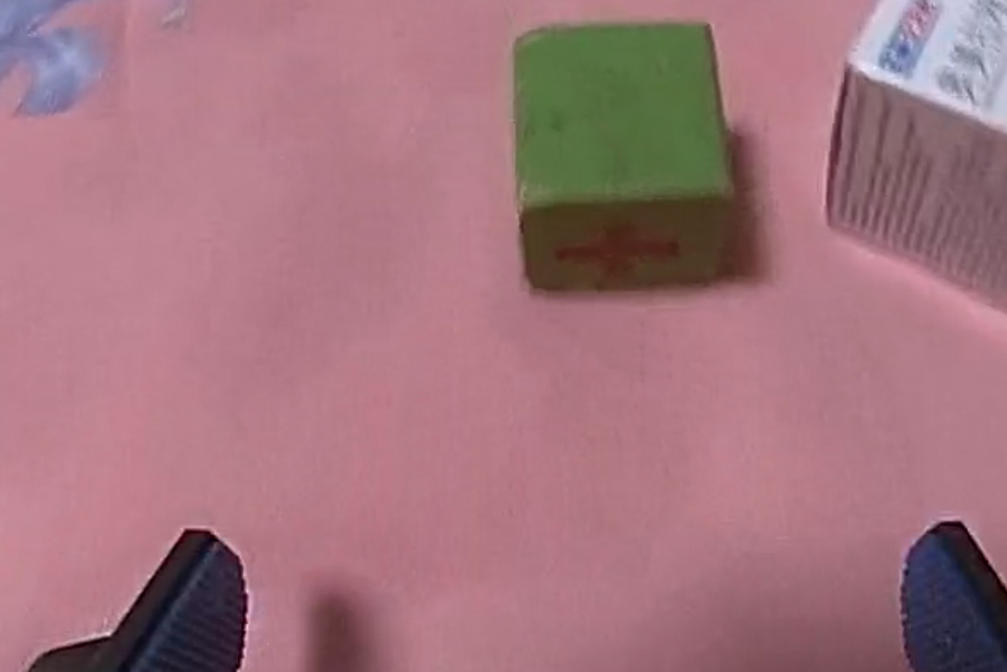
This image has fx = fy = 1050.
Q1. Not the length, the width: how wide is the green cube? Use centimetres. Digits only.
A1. 3.0

